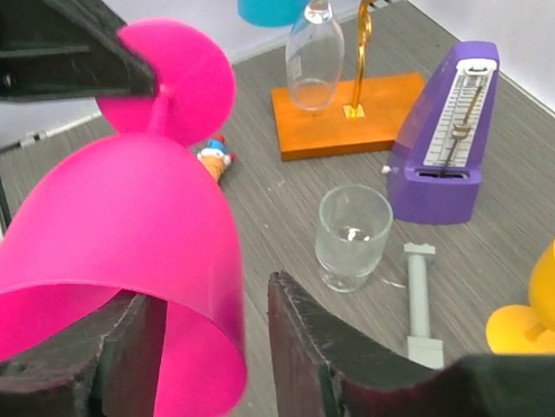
Looking through the camera, the spot at <180, 274> is about 0.124 m away.
Relative to the camera, the spot at <475, 78> sits at a depth of 0.471 m.
The camera sees the spot at <214, 224> at a depth of 0.153 m.
Along the camera's viewing axis, the spot at <248, 223> is 0.596 m out.
Measured from the camera, the closer of the spot at <203, 53> and the spot at <401, 349> is the spot at <203, 53>.
The image puts the spot at <133, 324> at a depth of 0.095 m.
